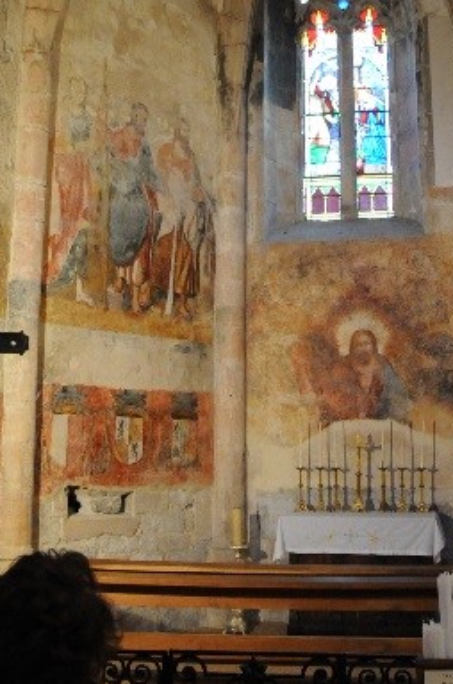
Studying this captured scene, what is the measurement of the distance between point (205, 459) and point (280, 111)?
13.8 feet

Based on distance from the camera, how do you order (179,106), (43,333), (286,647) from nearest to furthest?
(286,647) < (43,333) < (179,106)

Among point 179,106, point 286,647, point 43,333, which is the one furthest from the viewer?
point 179,106

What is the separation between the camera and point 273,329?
12589 mm

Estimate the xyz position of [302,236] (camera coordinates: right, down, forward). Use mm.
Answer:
(865, -1201, 12783)

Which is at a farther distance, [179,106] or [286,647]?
[179,106]

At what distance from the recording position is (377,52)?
13368mm

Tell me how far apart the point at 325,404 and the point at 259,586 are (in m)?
4.30

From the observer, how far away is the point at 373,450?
40.1 ft

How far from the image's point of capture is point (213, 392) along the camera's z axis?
40.5 feet

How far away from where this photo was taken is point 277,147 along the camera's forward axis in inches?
519

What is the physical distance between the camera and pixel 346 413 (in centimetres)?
1239

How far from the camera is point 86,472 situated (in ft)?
35.0

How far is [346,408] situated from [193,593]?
4312 mm

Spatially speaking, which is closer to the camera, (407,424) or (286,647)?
(286,647)

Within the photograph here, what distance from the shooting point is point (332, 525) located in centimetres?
1138

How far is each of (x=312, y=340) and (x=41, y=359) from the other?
3487mm

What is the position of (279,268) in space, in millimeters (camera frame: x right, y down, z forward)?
(593, -828, 12679)

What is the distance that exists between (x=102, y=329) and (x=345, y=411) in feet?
9.85

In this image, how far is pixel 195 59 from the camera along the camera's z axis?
12.4m

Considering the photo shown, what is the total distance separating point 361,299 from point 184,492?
9.27ft

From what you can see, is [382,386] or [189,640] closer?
[189,640]

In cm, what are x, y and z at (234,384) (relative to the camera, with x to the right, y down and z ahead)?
(9, 44, 1224)
